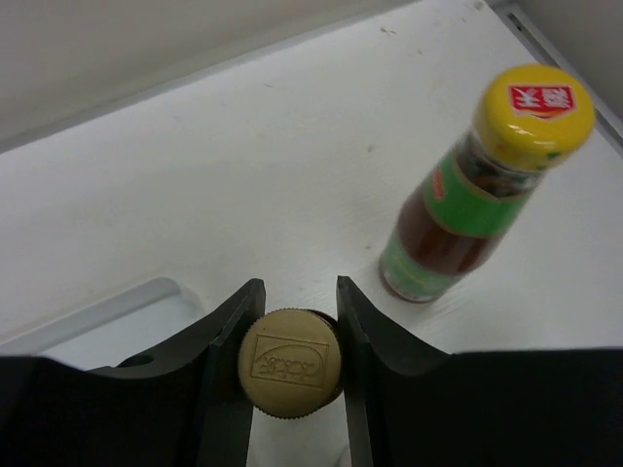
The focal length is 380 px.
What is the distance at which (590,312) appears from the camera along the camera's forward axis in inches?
10.86

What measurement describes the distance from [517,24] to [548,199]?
22.1cm

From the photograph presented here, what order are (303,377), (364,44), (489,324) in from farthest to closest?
(364,44) → (489,324) → (303,377)

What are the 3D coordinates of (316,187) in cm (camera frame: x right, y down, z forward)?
(0.3, -4.1, 32.0)

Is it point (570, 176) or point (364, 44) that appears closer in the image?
point (570, 176)

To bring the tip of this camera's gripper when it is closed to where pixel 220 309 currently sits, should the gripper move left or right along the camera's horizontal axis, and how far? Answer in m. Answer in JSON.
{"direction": "left", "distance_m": 0.021}

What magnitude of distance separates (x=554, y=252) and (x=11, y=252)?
0.43m

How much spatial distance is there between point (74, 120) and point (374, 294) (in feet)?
1.06

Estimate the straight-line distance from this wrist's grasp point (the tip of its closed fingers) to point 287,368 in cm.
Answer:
5.8

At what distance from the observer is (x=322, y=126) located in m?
0.34

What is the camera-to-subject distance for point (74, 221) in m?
0.32

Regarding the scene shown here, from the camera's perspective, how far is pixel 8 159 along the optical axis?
34.5 centimetres

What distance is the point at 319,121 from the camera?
1.130ft

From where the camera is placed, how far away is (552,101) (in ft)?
0.37

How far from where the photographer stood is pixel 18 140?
356 millimetres

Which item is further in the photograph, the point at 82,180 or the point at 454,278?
the point at 82,180

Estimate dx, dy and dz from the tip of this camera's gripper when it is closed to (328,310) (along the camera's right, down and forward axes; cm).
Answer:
(1.6, 3.5, 13.4)

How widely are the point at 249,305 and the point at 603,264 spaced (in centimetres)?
29.5

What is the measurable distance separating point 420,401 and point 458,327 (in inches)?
9.86

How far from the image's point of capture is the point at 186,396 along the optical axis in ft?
0.20

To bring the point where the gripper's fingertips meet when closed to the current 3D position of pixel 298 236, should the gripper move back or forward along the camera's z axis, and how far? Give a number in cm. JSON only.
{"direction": "forward", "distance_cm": 15.6}

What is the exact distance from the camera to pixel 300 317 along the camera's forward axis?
0.10 m

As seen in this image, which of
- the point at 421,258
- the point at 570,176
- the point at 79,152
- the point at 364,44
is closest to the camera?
the point at 421,258

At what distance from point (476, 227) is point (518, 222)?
178 millimetres

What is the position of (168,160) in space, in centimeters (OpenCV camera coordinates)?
(-12.7, -6.8, 33.7)

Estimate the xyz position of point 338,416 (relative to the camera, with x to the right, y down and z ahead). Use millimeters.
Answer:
(17, 122, 258)
